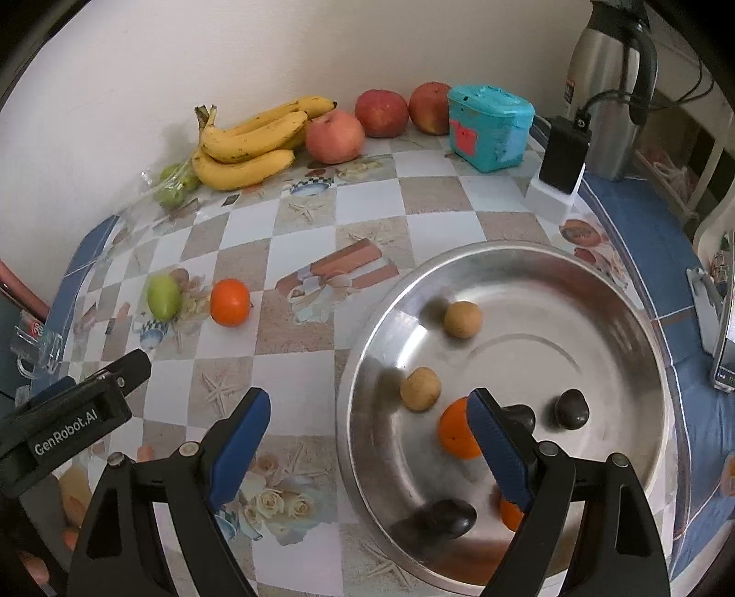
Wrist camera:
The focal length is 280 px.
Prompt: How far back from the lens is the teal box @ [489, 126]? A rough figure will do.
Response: 21 cm

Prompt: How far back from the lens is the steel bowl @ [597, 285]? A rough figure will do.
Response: 16 cm

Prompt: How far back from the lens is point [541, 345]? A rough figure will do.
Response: 18 cm

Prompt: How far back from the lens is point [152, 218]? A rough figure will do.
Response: 36 cm

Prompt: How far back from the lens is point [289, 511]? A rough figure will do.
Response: 15 cm

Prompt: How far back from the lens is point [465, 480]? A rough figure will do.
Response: 15 cm

